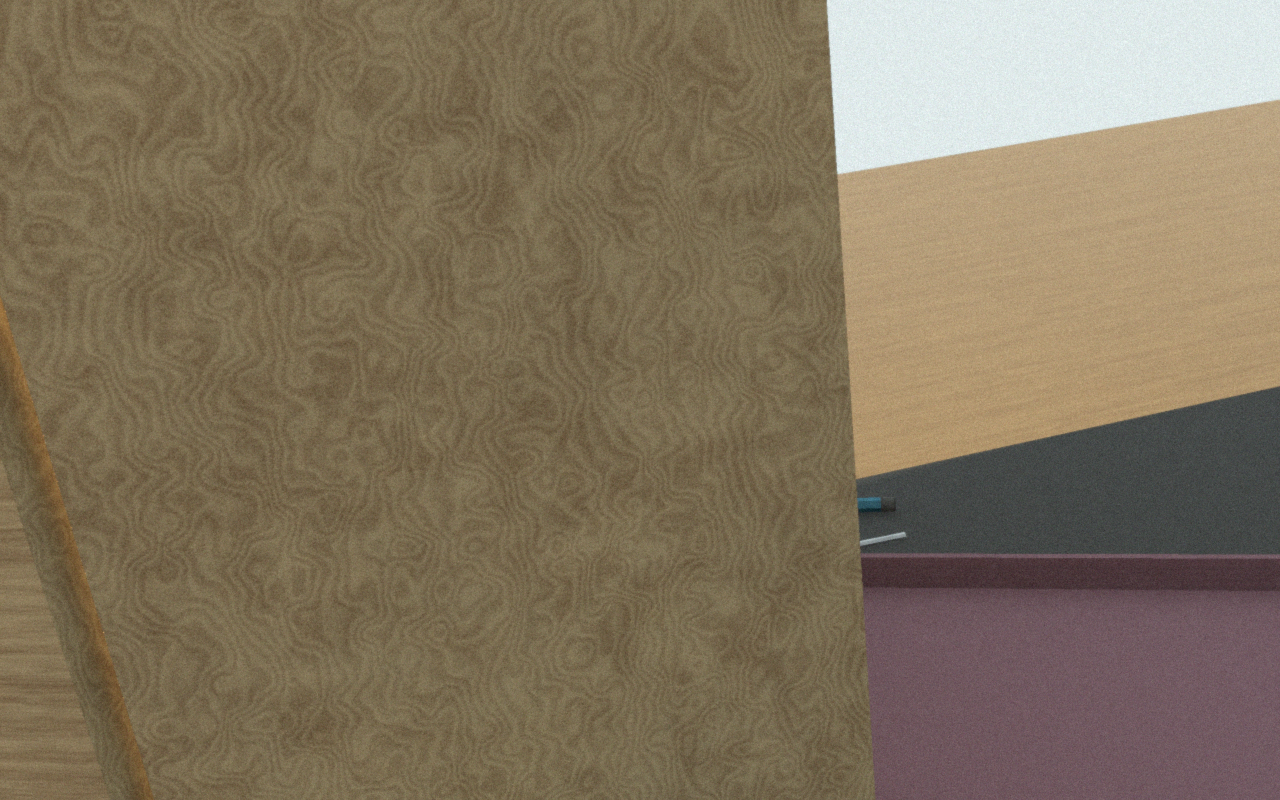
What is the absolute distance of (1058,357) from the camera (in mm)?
3071

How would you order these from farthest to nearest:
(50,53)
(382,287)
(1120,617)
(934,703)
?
1. (1120,617)
2. (934,703)
3. (382,287)
4. (50,53)

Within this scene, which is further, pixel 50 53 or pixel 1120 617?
pixel 1120 617

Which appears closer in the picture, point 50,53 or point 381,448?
point 50,53

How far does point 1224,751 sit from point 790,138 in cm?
38.2

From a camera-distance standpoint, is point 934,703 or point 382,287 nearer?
point 382,287

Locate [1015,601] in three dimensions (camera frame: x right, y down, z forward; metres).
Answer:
(0.200, 0.107, 0.674)

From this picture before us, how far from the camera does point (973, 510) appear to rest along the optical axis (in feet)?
2.571

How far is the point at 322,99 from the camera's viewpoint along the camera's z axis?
0.882 feet

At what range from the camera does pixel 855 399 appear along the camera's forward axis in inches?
116.87

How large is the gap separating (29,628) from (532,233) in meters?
0.142

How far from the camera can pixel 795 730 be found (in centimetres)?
36.6

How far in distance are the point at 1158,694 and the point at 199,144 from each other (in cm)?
49.9

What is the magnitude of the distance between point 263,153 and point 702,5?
0.105 m

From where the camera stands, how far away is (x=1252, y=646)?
61.2 cm

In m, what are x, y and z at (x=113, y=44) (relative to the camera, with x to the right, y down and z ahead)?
(-0.104, -0.071, 0.252)

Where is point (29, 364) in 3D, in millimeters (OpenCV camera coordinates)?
(-127, -7, 263)

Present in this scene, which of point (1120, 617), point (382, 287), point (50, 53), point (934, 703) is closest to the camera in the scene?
point (50, 53)

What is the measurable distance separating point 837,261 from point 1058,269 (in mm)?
3635

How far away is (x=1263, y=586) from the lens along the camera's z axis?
25.79 inches

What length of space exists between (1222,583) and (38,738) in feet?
1.885

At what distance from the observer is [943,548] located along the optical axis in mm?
743

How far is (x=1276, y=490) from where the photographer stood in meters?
0.762
